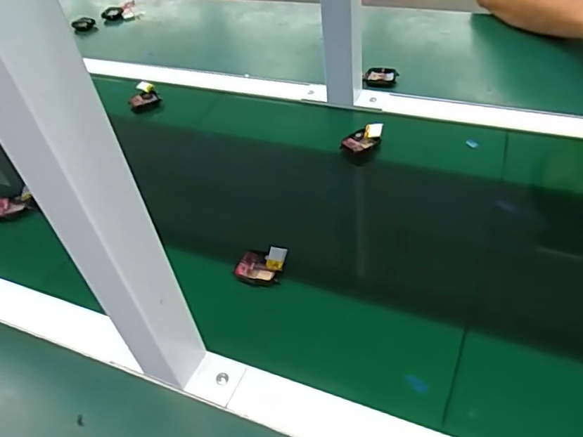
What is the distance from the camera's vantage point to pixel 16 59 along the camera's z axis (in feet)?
0.711

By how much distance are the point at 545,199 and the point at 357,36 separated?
299 mm

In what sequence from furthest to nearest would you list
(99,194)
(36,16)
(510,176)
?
1. (510,176)
2. (99,194)
3. (36,16)

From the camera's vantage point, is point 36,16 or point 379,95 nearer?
point 36,16

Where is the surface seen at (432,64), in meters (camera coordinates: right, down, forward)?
(0.217, -0.238, 0.771)

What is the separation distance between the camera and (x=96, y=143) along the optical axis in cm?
26.9

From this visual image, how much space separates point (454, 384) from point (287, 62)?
60.8 centimetres

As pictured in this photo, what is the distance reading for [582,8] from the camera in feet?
2.276

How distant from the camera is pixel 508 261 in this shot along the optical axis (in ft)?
2.005

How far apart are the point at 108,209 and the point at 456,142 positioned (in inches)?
18.20

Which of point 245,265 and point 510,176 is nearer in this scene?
point 245,265

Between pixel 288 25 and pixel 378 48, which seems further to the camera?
pixel 288 25

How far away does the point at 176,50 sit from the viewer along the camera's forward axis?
900 millimetres

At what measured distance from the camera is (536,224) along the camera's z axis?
1.933 ft

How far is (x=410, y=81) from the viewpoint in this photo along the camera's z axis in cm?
73.9

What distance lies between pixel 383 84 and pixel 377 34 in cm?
15.1

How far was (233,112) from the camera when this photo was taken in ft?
2.400

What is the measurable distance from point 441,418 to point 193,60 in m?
0.714

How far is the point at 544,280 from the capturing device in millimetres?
590

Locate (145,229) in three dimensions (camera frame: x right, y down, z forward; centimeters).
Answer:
(-9.5, 0.7, 32.6)

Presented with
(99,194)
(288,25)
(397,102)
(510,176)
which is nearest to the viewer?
(99,194)

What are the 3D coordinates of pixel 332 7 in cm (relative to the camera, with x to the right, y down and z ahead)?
(5.0, -25.4, 60.3)

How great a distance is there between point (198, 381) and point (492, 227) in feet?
1.332
